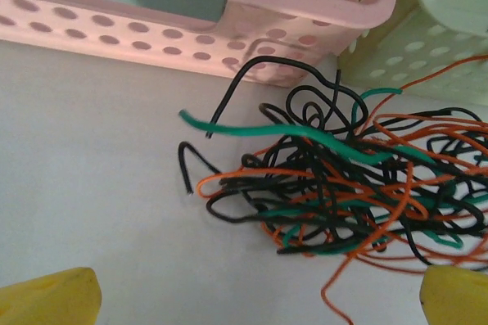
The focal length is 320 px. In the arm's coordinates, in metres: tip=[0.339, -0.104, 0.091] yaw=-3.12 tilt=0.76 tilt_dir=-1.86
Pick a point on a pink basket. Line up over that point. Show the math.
Pink basket: pixel (301, 14)
Going straight down, the gripper lands at: (218, 269)
Error right in the image ≈ 0.016 m
Error up in the image ≈ 0.092 m
Image right, in the arm's axes = (cos(yaw), sin(yaw)) = (cos(-3.12), sin(-3.12)) = (-1.000, -0.022)
Image up, in the arm's axes = (-sin(yaw), cos(yaw)) = (0.022, -1.000)
Move = error right × image right + error up × image up = 0.016 × (-1.000, -0.022) + 0.092 × (0.022, -1.000) = (-0.014, -0.092) m
New position = tip + move = (0.339, -0.104) + (-0.014, -0.092) = (0.325, -0.196) m
Distance to move = √((-0.014)² + (-0.092)²) = 0.093 m
Lined up before the move (within 0.02 m)? 0.093 ≥ 0.02, so no
